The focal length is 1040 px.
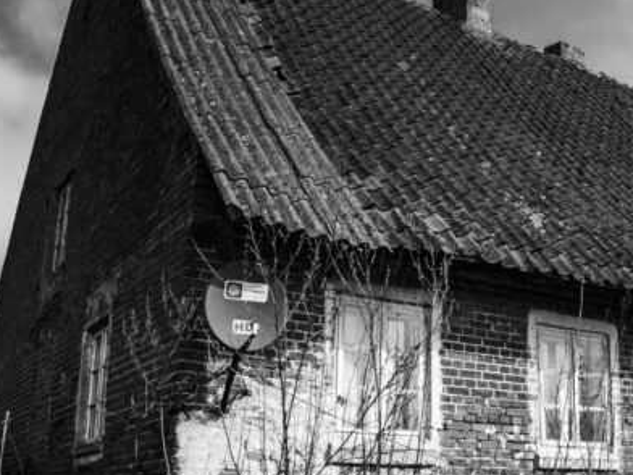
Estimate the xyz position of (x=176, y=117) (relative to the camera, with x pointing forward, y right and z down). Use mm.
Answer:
(9337, -1166, -1030)

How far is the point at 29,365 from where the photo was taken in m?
12.9

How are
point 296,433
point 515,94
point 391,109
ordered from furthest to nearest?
point 515,94
point 391,109
point 296,433

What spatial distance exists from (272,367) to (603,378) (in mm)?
3443

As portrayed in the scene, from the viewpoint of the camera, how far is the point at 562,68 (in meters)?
14.7

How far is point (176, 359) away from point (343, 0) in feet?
21.1

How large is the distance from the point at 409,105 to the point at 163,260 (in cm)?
346

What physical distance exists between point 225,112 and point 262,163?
881 millimetres

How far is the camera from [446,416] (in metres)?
8.60

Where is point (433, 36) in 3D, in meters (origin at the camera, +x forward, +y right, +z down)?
(13.45, 1.53, -2.59)

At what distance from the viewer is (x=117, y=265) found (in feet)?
33.5

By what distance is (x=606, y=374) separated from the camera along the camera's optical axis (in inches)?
369

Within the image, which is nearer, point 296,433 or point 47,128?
point 296,433

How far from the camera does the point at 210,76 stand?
32.1ft

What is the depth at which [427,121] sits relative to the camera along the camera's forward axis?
35.7ft

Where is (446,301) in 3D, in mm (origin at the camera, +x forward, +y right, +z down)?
(8505, 1074, 525)

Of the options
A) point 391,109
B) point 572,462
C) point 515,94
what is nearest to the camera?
point 572,462

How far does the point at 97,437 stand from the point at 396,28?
623 centimetres

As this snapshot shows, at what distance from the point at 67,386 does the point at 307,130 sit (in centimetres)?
378

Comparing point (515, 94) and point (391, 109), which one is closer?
point (391, 109)

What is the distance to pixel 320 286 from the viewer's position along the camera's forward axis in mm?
8403

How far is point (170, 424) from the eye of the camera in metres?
7.94

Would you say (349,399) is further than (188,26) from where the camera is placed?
No
